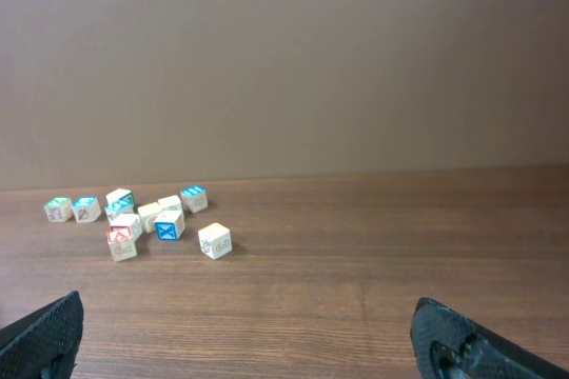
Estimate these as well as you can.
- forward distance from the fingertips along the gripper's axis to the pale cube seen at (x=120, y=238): 11.7 inches
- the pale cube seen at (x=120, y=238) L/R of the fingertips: left
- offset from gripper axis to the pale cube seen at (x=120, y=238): 6.5 inches left / 6.6 inches down
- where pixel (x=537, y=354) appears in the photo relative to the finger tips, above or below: below
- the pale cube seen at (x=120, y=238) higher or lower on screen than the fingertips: higher
